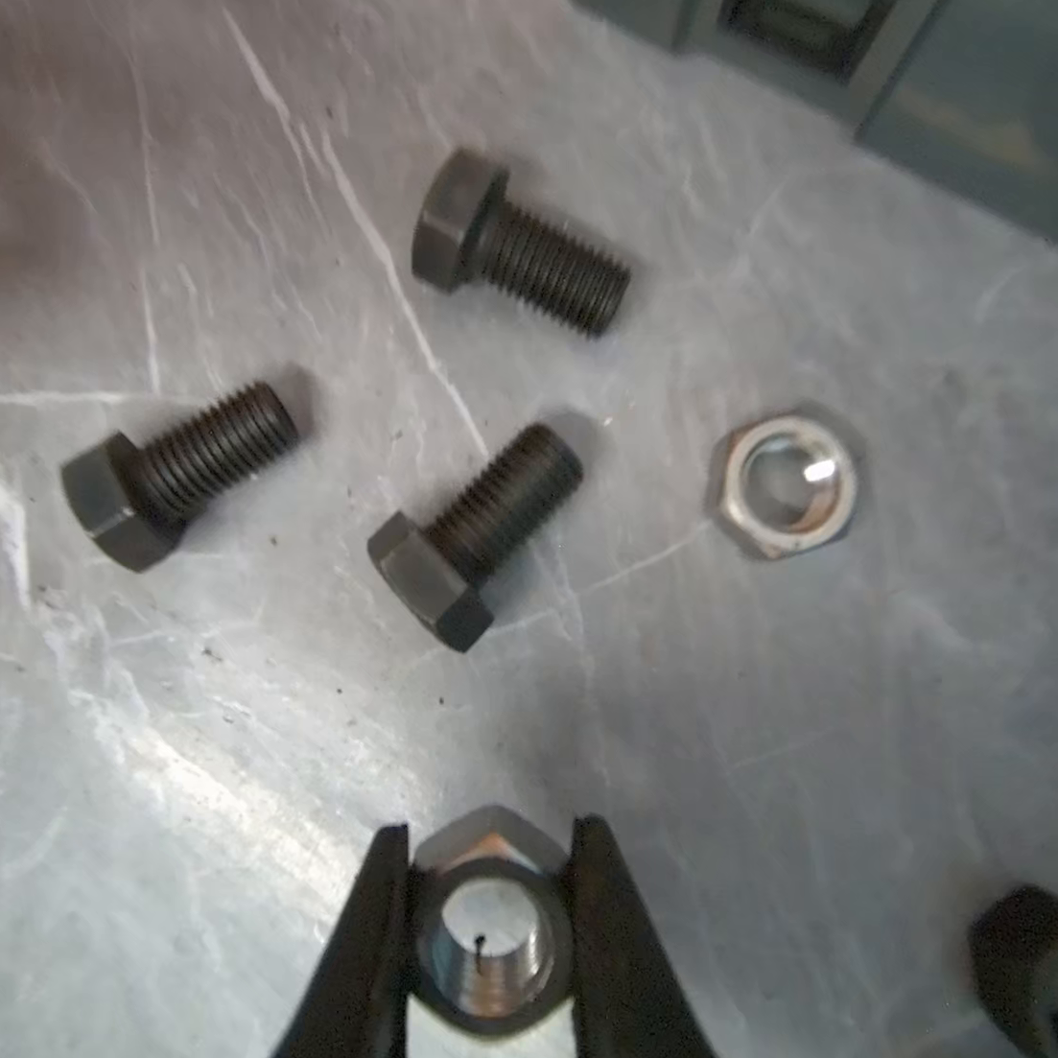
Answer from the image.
**Question:** State which way the silver nut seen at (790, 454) must move sideways for it to be horizontally centred in the photo.
**Answer:** left

**Question:** Can you confirm whether the silver nut is wider than 1.4 centimetres? Answer yes or no.
**Answer:** yes

